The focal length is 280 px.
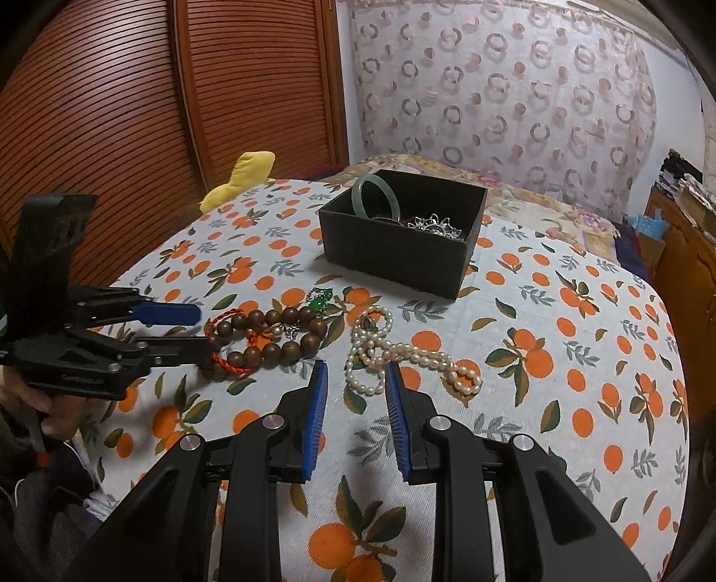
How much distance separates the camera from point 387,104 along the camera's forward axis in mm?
1811

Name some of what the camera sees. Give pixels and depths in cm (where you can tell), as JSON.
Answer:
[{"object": "pearl necklace", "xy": [403, 354]}, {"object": "wooden slatted wardrobe", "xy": [134, 112]}, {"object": "jade bangle", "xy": [378, 197]}, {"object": "patterned curtain", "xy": [515, 89], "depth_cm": 125.9}, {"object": "black box", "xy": [398, 251], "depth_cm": 21.3}]

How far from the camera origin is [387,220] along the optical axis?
0.925 ft

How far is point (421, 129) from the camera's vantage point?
5.989 feet

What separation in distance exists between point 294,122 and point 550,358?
1208 millimetres

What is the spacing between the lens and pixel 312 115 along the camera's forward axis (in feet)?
3.505

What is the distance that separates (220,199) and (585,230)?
1.307 meters

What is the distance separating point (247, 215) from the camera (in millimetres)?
375

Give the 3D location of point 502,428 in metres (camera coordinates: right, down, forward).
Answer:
(0.088, 0.082, 0.135)

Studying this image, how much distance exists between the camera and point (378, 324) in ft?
0.674

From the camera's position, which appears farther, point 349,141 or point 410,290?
point 349,141

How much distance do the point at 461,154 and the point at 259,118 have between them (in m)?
1.536

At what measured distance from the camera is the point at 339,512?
109 millimetres

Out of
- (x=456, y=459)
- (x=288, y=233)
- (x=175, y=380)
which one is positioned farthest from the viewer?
(x=288, y=233)

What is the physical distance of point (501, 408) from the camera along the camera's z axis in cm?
14.4

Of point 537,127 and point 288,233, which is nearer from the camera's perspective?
point 288,233

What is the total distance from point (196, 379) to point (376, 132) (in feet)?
7.635

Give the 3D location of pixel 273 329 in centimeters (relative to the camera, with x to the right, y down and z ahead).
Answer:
(-6.2, 2.9, 19.7)
